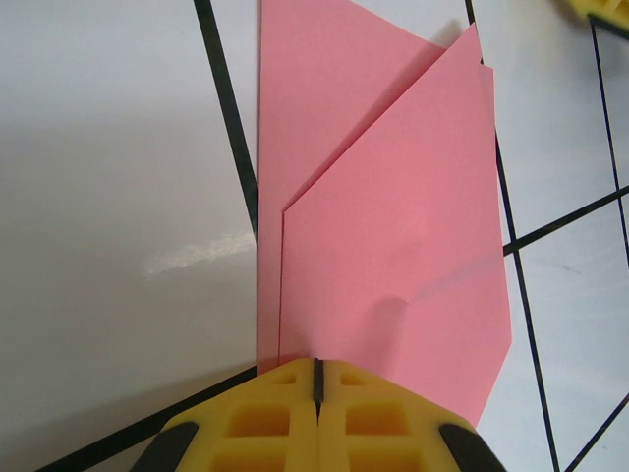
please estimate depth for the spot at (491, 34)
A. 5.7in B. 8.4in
A
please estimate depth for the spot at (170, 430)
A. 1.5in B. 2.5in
B
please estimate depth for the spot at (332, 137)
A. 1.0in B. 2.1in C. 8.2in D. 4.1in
D
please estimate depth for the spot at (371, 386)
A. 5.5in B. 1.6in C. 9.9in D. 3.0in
D
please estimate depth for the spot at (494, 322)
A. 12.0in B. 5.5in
B
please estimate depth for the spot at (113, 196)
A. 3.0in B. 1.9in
A
